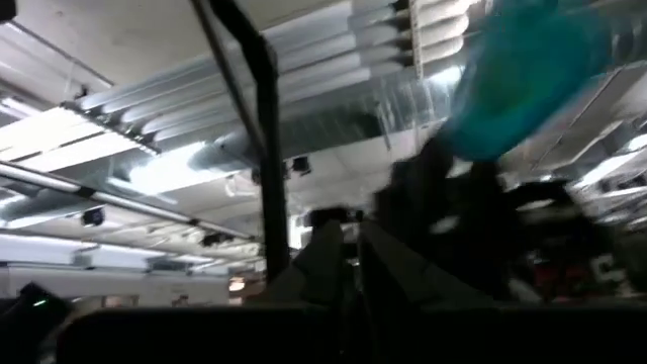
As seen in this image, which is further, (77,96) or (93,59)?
(77,96)

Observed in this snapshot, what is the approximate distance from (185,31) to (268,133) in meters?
2.00

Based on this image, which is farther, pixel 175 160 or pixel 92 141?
pixel 175 160

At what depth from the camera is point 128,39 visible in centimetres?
218.4

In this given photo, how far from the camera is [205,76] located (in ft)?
6.07

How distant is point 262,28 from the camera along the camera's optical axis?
222.2 centimetres

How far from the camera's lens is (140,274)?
608.2 cm

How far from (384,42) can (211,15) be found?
1.48 meters

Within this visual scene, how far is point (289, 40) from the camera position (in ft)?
5.53

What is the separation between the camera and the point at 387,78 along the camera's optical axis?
229.8 cm

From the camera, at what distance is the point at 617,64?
2.21 metres

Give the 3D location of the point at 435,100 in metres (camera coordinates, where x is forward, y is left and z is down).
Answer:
(2.415, -0.832, -0.577)

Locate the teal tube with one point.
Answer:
(526, 70)

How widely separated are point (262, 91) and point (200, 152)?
2391 millimetres

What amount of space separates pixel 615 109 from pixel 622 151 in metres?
0.76

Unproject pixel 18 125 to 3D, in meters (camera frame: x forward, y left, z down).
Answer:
(2.088, 1.938, -0.339)

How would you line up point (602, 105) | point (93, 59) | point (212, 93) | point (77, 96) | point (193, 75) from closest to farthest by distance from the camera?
point (193, 75), point (212, 93), point (93, 59), point (77, 96), point (602, 105)

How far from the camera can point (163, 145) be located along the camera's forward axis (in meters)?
2.60
